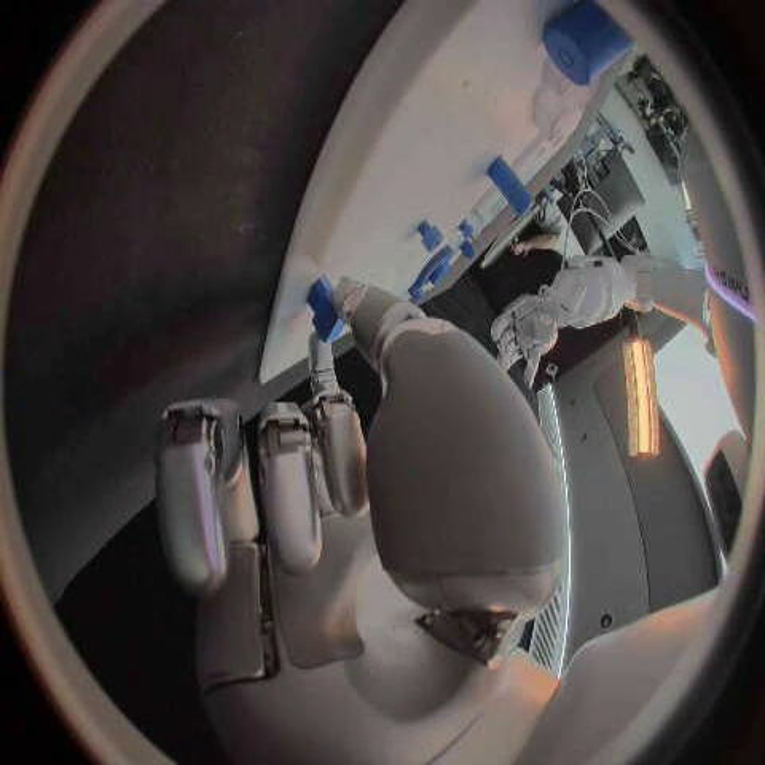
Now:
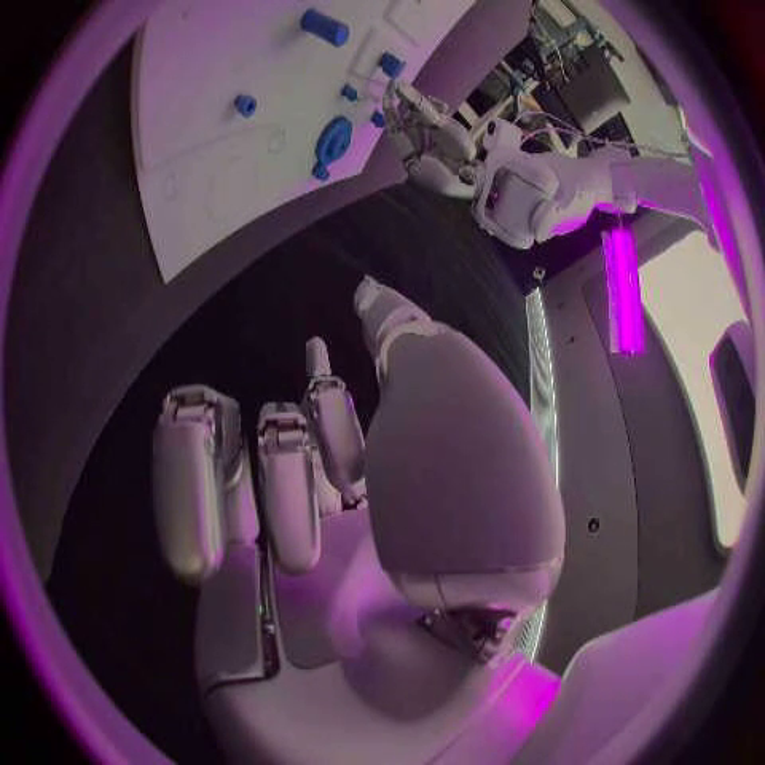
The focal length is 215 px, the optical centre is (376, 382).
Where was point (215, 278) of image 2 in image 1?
[299, 376]
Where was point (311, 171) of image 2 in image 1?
[409, 288]
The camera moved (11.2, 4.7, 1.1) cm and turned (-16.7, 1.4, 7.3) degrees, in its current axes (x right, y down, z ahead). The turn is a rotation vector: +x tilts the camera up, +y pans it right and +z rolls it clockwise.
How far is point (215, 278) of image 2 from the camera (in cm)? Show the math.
Same point in image 1: (299, 376)
Lens distortion: too large to triangulate
Depth ≈ 23.0 cm
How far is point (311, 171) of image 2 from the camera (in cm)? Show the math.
Same point in image 1: (409, 288)
Lens distortion: too large to triangulate
Depth ≈ 23.9 cm
